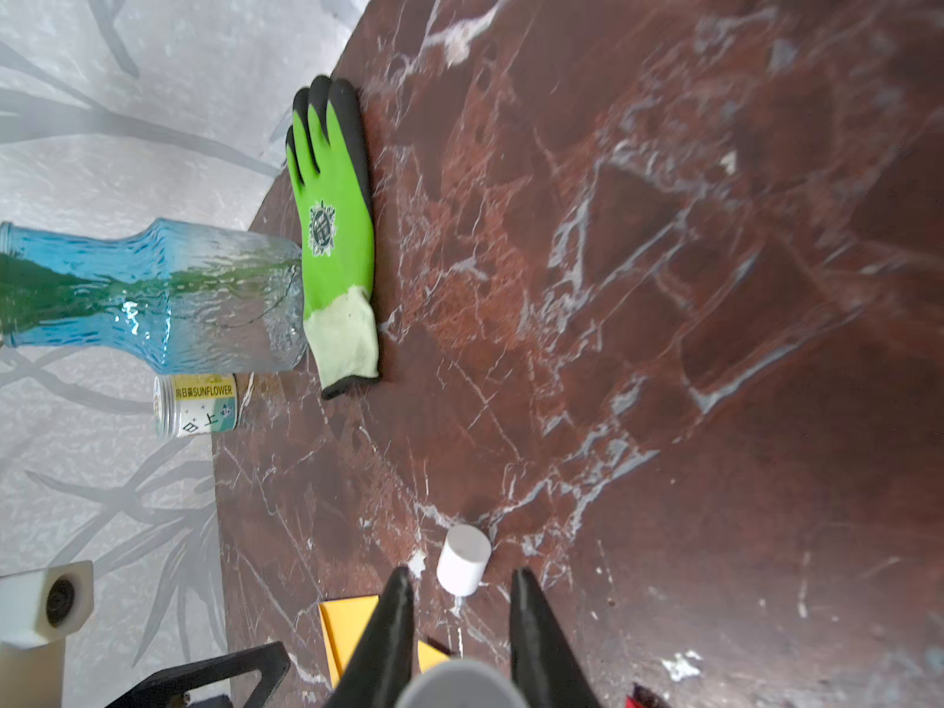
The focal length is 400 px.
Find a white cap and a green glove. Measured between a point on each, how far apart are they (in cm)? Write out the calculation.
White cap: pixel (466, 551), depth ≈ 20.2 cm
Green glove: pixel (324, 136), depth ≈ 31.0 cm
Offset across the image ≈ 27.4 cm
Depth offset = 31.0 - 20.2 = 10.8 cm
Total distance = √(offset across the image² + depth offset²) = √(27.4² + 10.8²) = 29.5 cm
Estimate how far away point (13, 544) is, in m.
0.541
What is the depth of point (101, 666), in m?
0.562
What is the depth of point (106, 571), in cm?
59.1
